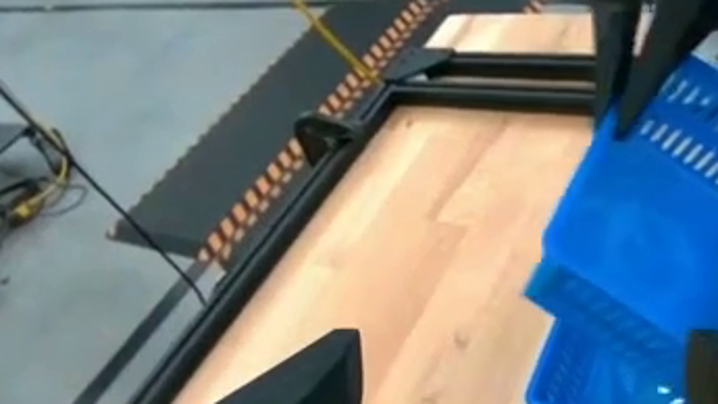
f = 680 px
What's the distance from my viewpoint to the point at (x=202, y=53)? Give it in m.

3.19

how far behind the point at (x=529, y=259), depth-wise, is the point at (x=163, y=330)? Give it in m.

1.40

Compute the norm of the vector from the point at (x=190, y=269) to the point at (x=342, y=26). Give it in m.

1.41

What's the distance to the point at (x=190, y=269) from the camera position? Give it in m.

2.03

